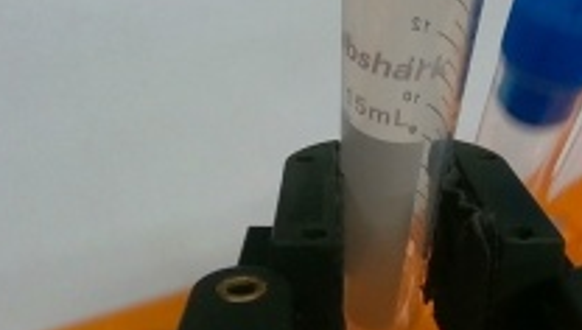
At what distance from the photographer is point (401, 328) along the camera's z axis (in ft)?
0.341

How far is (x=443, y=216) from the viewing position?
0.086 m

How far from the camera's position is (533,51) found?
79 mm

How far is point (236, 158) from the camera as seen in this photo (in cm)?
21.4

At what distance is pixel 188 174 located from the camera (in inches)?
8.23

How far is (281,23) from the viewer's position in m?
0.263

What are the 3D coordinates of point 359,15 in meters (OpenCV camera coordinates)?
(0.007, -0.015, 0.061)

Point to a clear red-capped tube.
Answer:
(407, 48)

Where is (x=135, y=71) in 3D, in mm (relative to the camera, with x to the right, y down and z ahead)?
(-60, -37, 243)

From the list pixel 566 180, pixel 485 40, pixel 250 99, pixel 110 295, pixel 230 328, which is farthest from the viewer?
pixel 485 40

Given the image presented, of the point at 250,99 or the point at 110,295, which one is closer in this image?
the point at 110,295

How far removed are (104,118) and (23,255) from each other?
60mm

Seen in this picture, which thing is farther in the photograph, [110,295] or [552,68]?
[110,295]

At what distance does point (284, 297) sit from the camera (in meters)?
0.066

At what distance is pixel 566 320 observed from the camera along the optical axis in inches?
2.51

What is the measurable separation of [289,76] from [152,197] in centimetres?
7.4

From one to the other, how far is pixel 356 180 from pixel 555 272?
1.04 inches

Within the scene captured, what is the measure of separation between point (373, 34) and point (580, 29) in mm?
32
